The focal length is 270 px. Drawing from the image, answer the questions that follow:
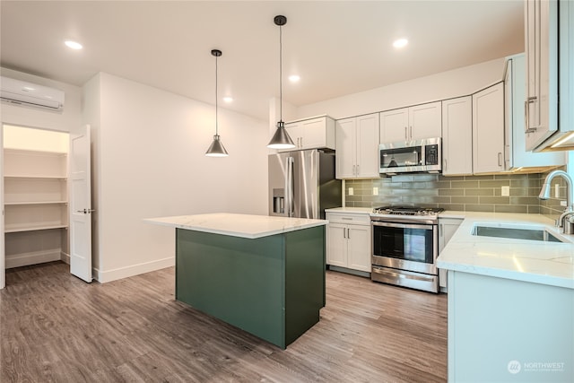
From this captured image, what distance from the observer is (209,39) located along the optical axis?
2744 millimetres

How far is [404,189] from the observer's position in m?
3.84

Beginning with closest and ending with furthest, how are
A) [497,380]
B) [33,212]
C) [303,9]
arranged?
[497,380] < [303,9] < [33,212]

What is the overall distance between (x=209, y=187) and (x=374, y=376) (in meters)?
3.80

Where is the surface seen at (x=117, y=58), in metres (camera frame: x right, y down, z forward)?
(-1.99, -1.56, 3.14)

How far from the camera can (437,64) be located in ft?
10.8

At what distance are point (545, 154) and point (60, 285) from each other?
5.48 m

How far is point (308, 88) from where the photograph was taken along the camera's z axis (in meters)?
4.06

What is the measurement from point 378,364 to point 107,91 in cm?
427

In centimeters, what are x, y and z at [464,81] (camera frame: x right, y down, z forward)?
(226, -141, 339)

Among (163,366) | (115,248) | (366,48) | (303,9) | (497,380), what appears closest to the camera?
(497,380)

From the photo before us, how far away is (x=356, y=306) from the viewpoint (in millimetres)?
2770

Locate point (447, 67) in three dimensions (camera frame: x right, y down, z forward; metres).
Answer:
(2.04, -1.58, 3.39)

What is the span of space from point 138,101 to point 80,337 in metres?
3.01

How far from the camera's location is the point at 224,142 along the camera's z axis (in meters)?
5.00

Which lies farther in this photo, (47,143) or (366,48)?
(47,143)

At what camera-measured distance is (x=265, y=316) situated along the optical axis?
2107mm

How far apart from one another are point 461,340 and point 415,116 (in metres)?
3.04

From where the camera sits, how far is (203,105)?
15.3 feet

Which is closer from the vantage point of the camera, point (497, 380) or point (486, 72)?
point (497, 380)

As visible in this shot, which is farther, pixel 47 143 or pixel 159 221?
pixel 47 143

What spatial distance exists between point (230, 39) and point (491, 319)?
3037mm

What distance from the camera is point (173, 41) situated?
2.79 meters
